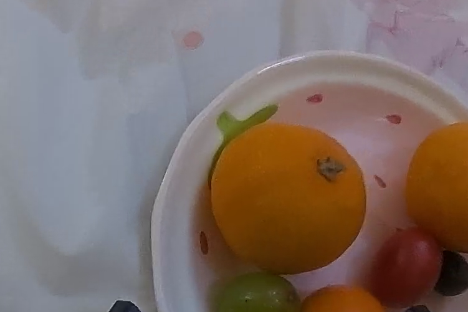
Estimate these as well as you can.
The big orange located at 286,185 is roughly 2 inches across.
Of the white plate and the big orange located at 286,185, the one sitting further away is the white plate.
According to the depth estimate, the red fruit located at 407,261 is 6 inches from the camera.
